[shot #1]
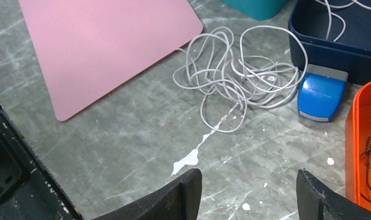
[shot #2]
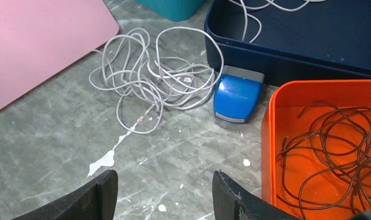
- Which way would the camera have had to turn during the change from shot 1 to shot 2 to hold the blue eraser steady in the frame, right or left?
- left
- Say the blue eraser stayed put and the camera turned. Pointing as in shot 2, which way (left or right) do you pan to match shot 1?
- left
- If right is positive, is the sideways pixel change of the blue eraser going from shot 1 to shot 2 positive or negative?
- negative
